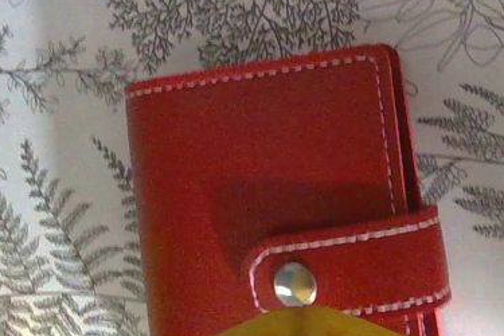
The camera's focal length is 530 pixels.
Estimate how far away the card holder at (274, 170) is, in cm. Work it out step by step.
Physical size ≈ 7.1 cm
Opposite edges: (139, 226), (420, 194)
Size in pixels = √((420 - 139)² + (226 - 194)²) = 283 px
Distance = focal length × physical size / size in pixels = 530 × 7.1 / 283 = 13.3 cm
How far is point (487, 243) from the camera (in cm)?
12.8
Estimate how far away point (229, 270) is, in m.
0.125
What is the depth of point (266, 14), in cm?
14.8
